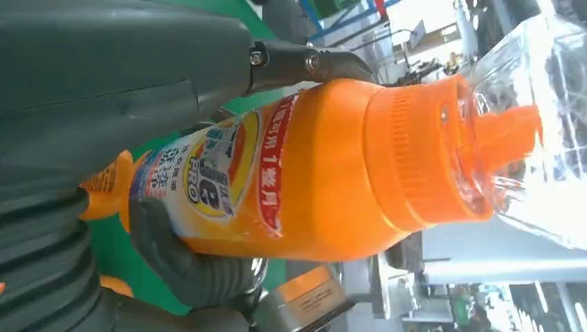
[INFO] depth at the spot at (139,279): 320 millimetres
